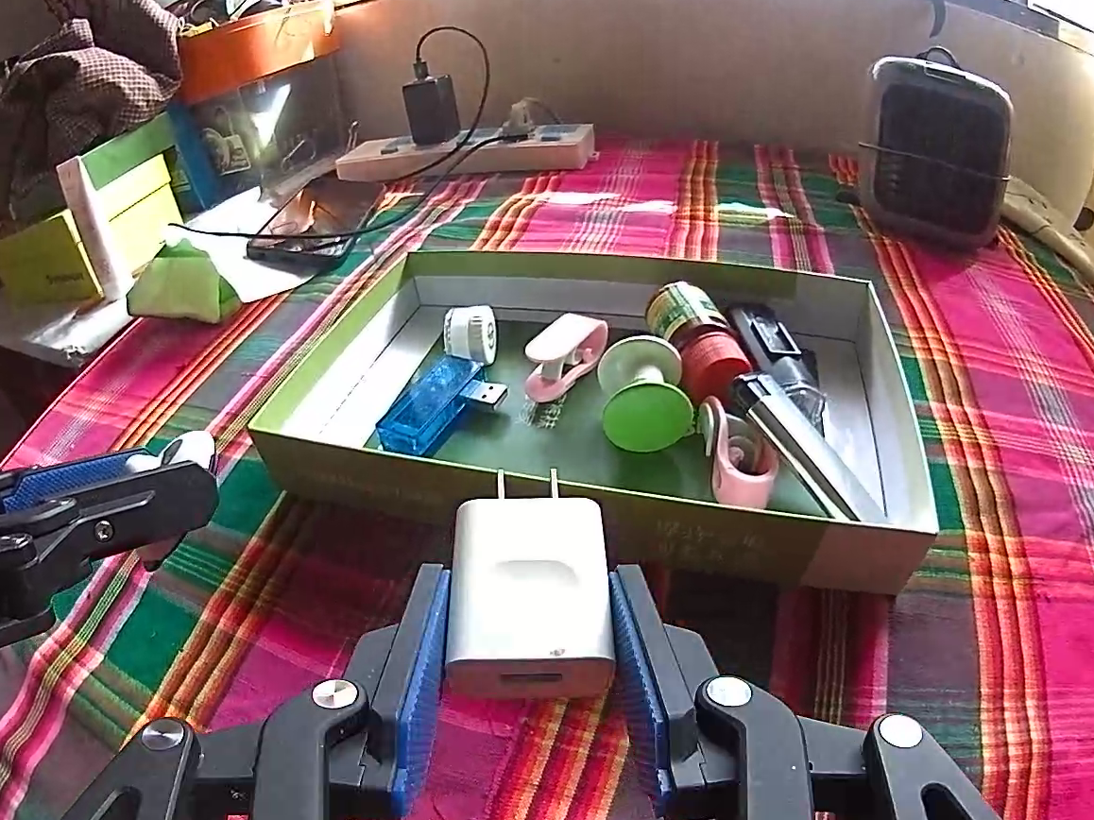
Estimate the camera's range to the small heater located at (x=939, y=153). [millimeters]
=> Approx. 287 mm
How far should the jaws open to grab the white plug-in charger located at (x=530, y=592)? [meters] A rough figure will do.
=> Approx. 0.03 m
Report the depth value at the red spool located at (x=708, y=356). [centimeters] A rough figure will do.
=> Approx. 21 cm
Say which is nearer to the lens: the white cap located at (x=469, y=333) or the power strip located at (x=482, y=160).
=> The white cap
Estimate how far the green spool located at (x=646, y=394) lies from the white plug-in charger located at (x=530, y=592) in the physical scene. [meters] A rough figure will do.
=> Approx. 0.11 m
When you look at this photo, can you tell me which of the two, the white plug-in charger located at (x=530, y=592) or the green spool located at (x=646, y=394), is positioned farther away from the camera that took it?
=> The green spool
